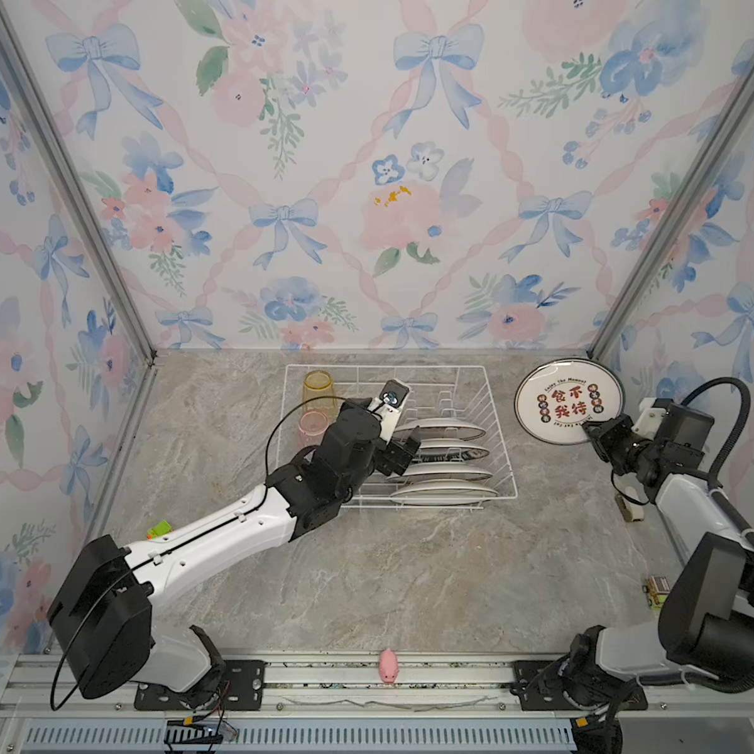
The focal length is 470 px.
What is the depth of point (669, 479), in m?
0.627
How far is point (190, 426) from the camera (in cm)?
108.9
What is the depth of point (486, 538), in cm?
91.9
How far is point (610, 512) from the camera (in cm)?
94.6
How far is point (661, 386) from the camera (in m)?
1.025
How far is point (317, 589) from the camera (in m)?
0.854
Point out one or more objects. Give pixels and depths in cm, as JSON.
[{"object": "pink pig toy on rail", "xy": [389, 664], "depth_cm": 76.7}]
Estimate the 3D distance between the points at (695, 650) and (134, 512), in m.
0.906
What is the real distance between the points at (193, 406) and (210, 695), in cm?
62.9
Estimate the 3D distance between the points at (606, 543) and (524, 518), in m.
0.157
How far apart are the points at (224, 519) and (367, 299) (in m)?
0.763
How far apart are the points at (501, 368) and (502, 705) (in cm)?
74.6
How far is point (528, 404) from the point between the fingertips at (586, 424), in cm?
11.7
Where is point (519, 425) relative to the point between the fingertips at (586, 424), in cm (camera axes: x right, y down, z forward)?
-11.2, 0.3, 4.5
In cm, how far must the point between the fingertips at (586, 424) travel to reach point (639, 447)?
14.8
